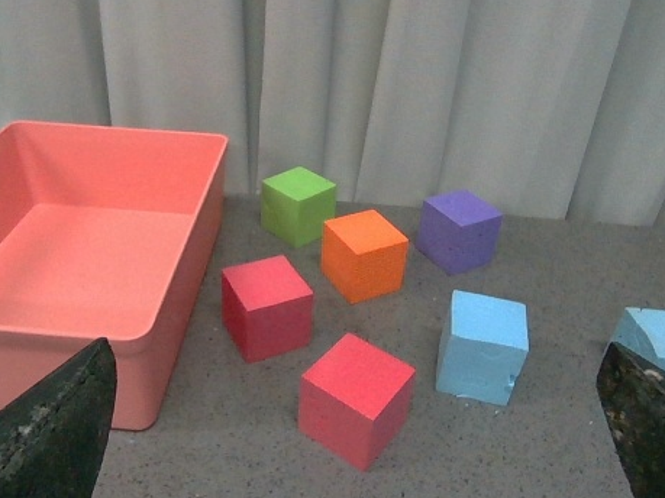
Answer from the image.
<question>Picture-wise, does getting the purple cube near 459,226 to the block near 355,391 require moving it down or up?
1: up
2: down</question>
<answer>2</answer>
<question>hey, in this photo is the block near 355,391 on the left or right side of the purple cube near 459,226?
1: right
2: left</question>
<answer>2</answer>
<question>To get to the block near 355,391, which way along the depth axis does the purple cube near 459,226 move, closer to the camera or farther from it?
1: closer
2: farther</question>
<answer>1</answer>
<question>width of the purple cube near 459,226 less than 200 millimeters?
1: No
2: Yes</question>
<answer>2</answer>
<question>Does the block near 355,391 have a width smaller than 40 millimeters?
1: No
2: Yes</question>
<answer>1</answer>
